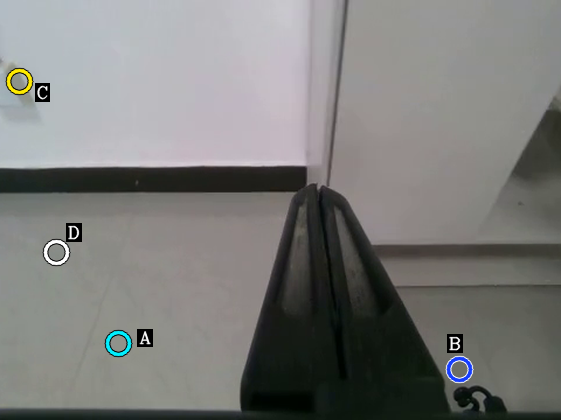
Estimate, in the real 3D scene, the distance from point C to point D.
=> Approx. 11.9 in.
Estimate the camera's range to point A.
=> Approx. 23.1 in.
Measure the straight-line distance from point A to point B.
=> Approx. 20.6 in.
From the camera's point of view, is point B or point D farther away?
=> Point D.
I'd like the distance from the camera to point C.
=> Approx. 25.0 in.
